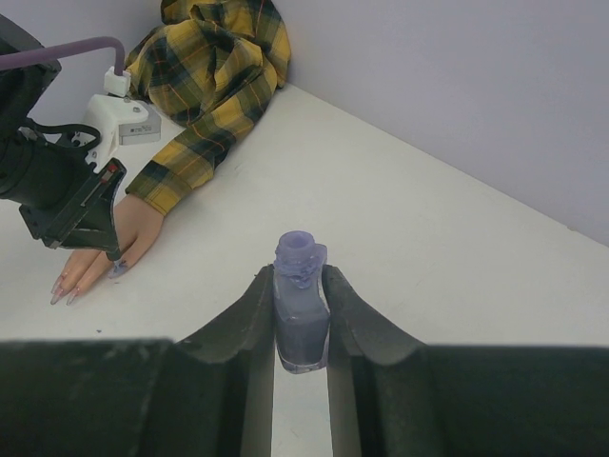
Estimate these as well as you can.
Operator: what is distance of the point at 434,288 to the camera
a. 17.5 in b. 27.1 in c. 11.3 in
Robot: a. 17.5 in
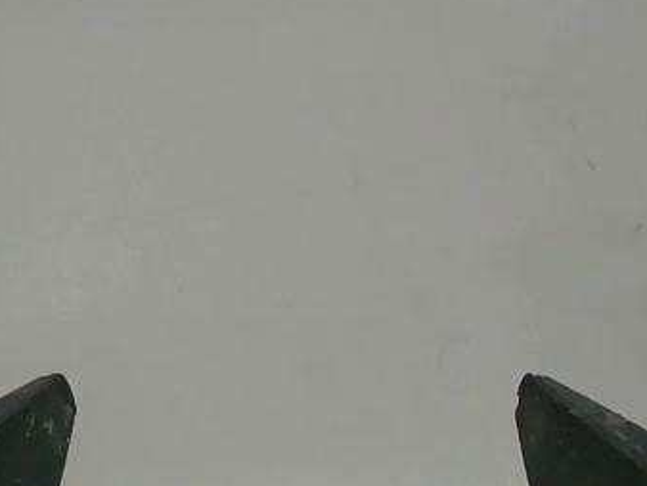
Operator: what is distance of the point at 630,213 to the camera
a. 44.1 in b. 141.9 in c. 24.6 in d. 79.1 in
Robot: c. 24.6 in
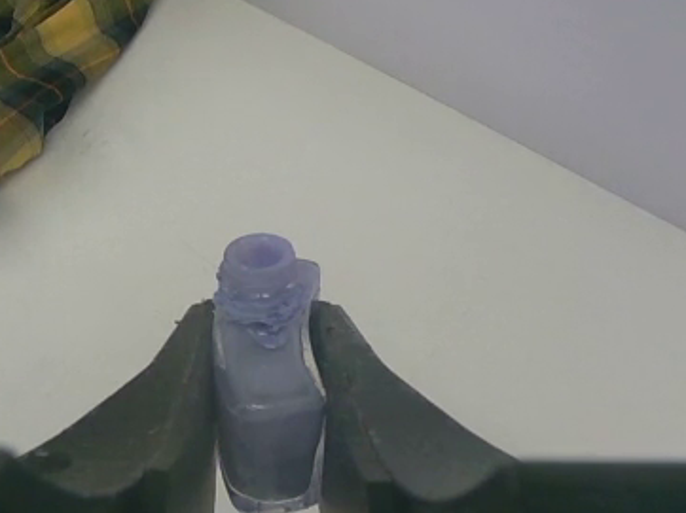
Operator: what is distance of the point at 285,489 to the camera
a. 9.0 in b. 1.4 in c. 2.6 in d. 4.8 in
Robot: d. 4.8 in
